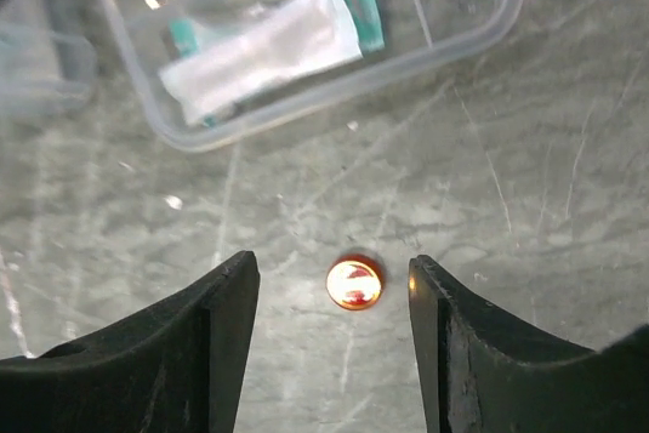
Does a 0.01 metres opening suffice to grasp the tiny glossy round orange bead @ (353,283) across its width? no
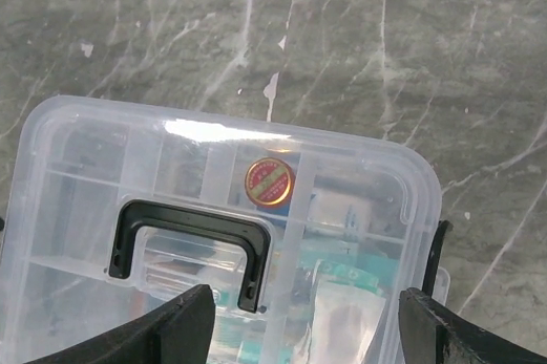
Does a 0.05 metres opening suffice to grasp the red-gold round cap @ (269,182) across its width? yes
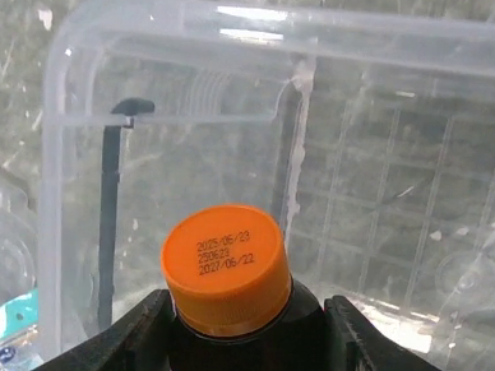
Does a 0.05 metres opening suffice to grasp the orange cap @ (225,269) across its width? yes
